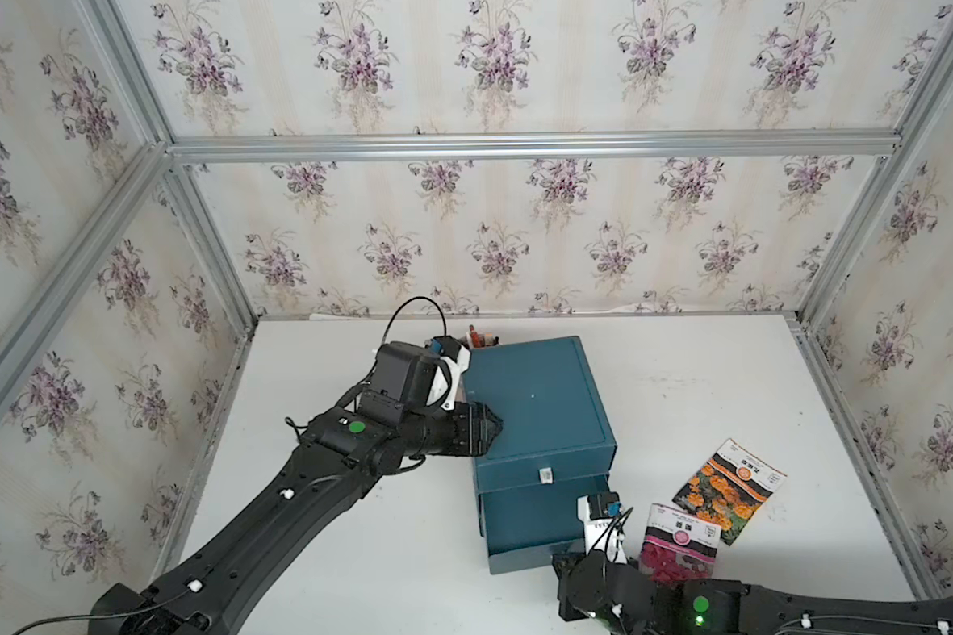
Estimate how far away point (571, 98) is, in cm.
94.2
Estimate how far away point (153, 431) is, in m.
0.95
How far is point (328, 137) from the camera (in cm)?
96.6
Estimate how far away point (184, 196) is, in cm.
99.6
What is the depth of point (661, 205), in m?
1.09
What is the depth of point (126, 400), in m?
0.89
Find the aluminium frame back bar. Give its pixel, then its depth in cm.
(415, 142), 96.9 cm
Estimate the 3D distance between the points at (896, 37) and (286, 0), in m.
0.88
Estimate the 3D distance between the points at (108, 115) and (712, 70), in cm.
89.2
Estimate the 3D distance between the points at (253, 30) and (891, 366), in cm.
116.1
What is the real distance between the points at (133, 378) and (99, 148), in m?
0.33
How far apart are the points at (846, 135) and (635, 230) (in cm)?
37.0
